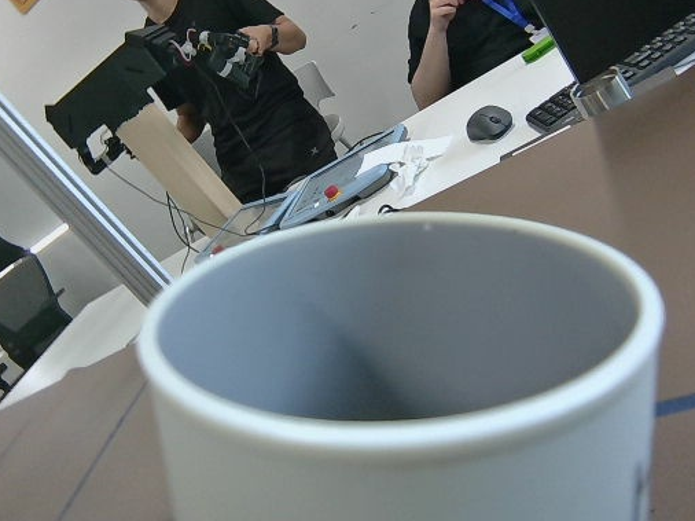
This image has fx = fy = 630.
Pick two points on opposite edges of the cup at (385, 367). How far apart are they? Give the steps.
Physical size ≈ 7.7 cm
Edge pixels: (143, 367), (655, 367)
Size in the image = 655 - 143 = 512 px
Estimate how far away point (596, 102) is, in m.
0.699
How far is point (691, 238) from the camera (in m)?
0.445
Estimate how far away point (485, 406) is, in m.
0.141
